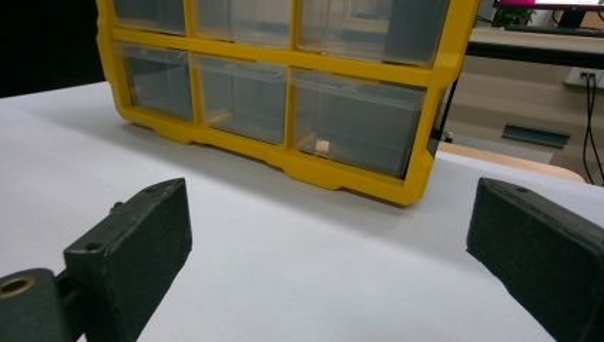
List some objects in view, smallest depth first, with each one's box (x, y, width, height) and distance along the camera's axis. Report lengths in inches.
yellow drawer organizer: [97, 0, 382, 205]; 10.8 in
white power outlet: [564, 67, 40, 21]; 41.7 in
green plant: [493, 9, 43, 17]; 58.6 in

